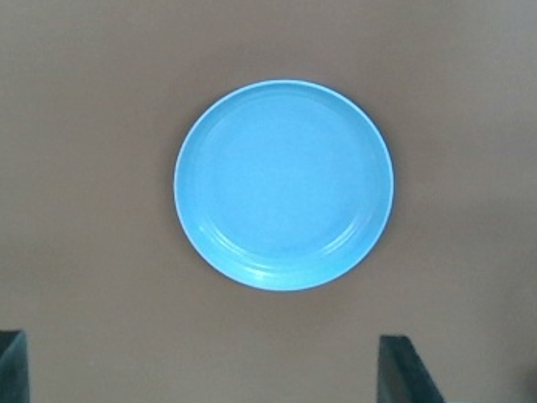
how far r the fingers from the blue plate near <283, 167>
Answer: Around 15.6 inches, I'd say.
